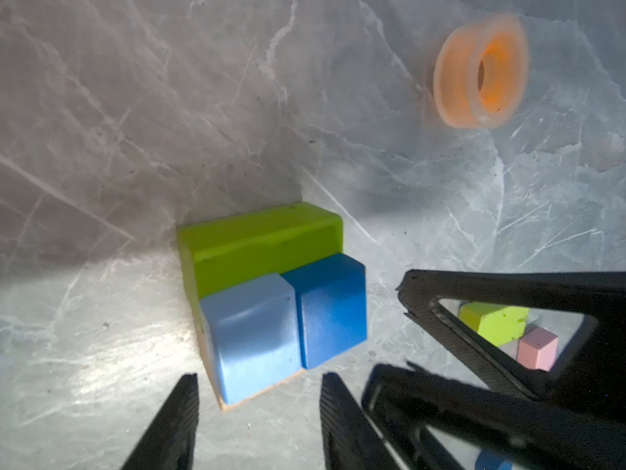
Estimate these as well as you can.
Distance of the light blue cube at (249, 335) from the lens?
(A) 15.6 centimetres
(B) 10.1 centimetres
Answer:
B
camera distance: point (473, 276) less than point (571, 206)?
(A) Yes
(B) No
Answer:
A
Camera-to-point (200, 182) range?
(A) 3.0 centimetres
(B) 7.7 centimetres
(C) 12.2 centimetres
(D) 4.8 centimetres
Answer:
C
Distance from camera: which is greater, point (473, 165) or point (215, 332)?
(A) point (473, 165)
(B) point (215, 332)
Answer:
A
How far is point (186, 388) from me, looking through this camera?
(A) 3.6 centimetres
(B) 2.3 centimetres
(C) 8.4 centimetres
(D) 5.5 centimetres
Answer:
C
If you measured straight from the light blue cube at (249, 335) to point (405, 352) with a ruler, what would you get?
(A) 7.6 centimetres
(B) 15.7 centimetres
Answer:
B
